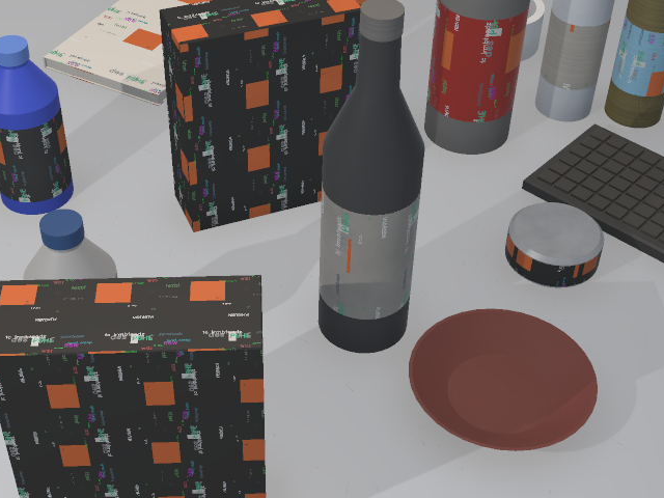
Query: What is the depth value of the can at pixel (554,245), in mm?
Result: It's about 991 mm away.
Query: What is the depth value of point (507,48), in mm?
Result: It's about 1068 mm away.
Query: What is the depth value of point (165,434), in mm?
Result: It's about 712 mm away.
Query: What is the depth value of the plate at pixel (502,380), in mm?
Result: It's about 913 mm away.
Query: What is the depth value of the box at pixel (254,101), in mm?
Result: It's about 974 mm away.
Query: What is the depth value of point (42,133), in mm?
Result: It's about 1003 mm away.
